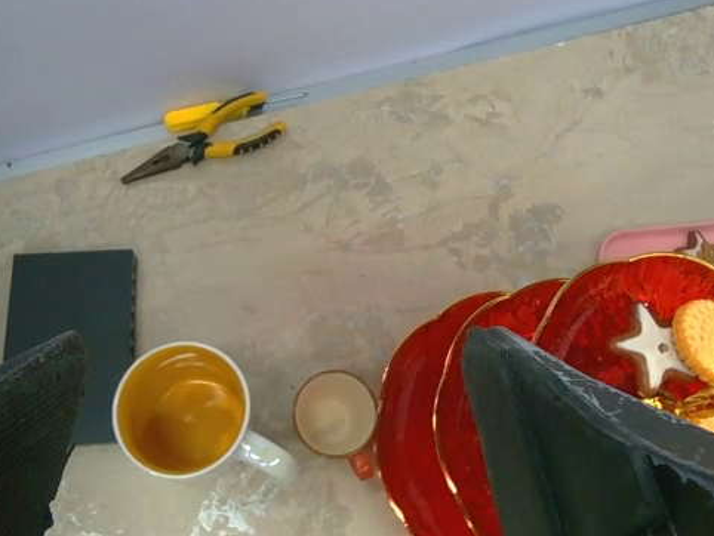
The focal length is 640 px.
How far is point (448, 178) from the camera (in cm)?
62.5
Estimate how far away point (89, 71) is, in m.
0.553
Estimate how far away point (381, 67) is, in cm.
67.3
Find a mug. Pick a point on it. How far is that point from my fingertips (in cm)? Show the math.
Where the fingertips would meet: at (285, 343), depth ≈ 14.8 cm
Mug: at (334, 406), depth ≈ 52.8 cm
Forward = object depth − fingertip depth = 52.8 − 14.8 = 38.0 cm
Right of the fingertips ≈ 2.0 cm
Down from the fingertips ≈ 11.6 cm
Total distance = √(forward² + right² + down²) = √(38.0² + 2.0² + 11.6²) = 39.8 cm
